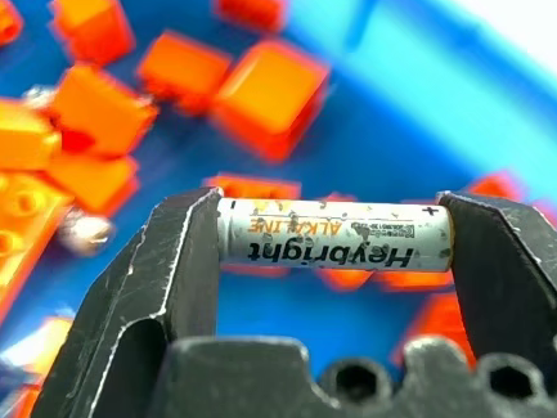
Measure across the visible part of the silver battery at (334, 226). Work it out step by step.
True size ≈ 1.3 cm
Endpoints: (333, 268), (335, 202)
Size in the image = √((335 - 333)² + (268 - 202)²) = 66 px
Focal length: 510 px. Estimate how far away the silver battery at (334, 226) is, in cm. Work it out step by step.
Depth = focal length · true size / size in the image = 510 · 1.3 / 66 = 10.0 cm
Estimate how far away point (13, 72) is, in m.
0.197
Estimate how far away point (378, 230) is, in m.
0.102
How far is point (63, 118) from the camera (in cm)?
17.9
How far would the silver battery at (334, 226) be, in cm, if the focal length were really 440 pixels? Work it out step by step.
Depth = focal length · true size / size in the image = 440 · 1.3 / 66 = 8.7 cm
